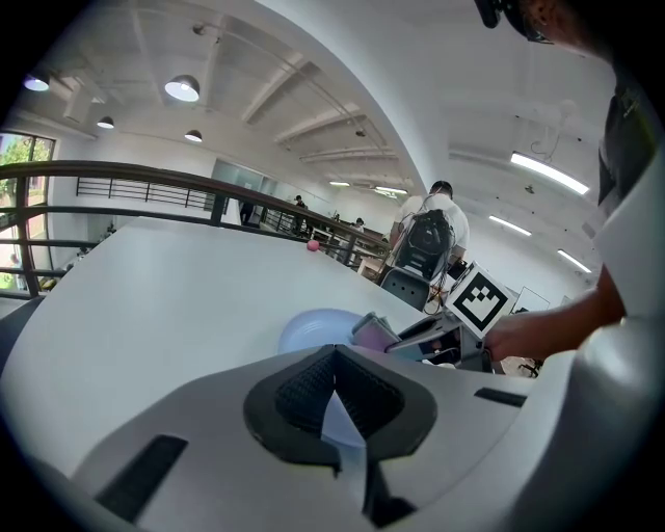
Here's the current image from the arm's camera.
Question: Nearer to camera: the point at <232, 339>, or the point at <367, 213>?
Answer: The point at <232, 339> is closer to the camera.

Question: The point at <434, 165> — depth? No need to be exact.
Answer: The camera is 8 feet from the point at <434, 165>.

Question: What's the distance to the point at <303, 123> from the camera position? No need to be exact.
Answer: Approximately 12 feet.

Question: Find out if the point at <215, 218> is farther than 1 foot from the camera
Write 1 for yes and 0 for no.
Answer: 1

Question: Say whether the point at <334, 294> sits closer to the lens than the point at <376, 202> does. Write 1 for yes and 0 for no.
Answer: 1

